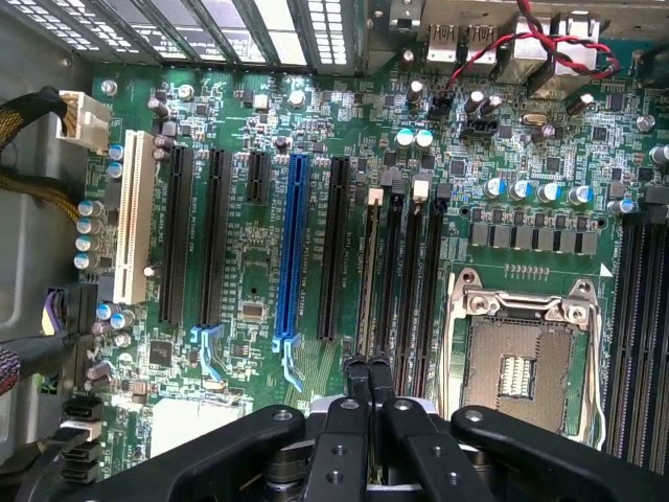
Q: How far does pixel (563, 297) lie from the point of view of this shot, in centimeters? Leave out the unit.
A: 19.9
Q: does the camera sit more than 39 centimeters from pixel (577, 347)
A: no
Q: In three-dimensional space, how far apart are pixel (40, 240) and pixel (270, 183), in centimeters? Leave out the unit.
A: 11.5
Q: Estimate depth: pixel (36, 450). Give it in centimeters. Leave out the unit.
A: 21.2
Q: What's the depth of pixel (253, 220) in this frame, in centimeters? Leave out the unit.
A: 21.2
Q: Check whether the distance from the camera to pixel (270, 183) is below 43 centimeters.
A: yes
